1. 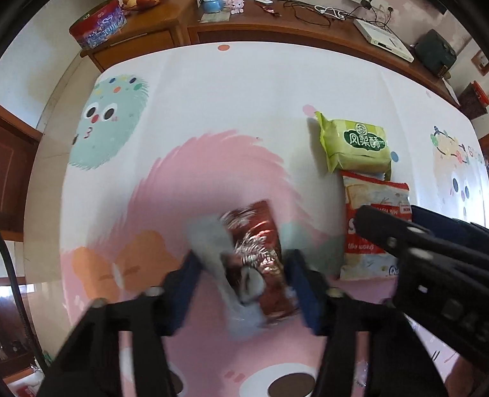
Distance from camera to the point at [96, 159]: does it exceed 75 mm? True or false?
True.
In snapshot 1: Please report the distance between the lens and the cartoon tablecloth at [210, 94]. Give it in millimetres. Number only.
148
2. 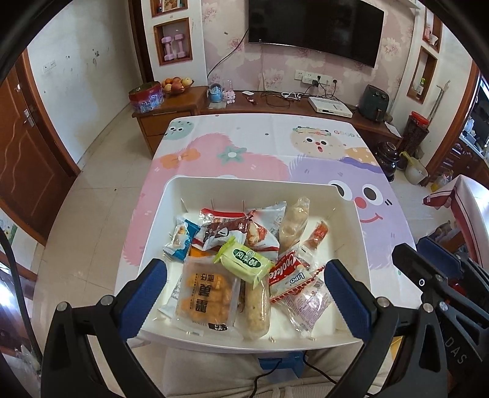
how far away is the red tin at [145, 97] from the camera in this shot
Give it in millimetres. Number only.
946
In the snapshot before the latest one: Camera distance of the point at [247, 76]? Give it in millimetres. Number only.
152
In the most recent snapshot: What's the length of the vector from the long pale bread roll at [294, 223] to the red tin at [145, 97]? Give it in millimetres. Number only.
1219
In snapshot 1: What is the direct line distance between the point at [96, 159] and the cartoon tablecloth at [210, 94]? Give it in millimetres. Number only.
118
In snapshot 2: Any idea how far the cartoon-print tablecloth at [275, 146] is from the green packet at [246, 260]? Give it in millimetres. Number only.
352
